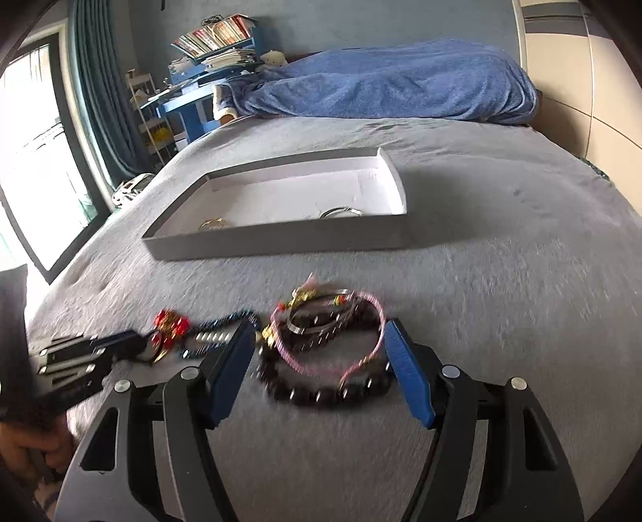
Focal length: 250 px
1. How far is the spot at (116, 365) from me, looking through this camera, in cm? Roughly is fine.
15 cm
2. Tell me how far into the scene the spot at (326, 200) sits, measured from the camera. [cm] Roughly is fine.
29 cm
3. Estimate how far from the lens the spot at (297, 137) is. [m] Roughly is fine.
0.58 m
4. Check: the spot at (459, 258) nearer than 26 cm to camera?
Yes
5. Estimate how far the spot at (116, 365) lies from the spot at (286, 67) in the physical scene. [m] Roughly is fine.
1.45 m
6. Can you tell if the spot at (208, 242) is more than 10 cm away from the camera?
Yes
